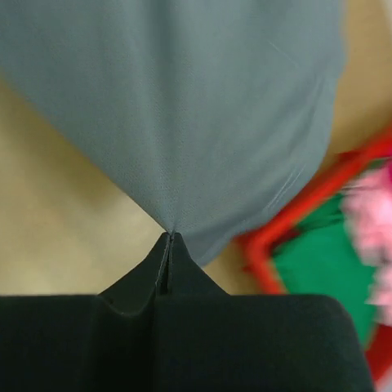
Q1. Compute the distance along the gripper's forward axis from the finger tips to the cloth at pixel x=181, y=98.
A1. 0.214 m

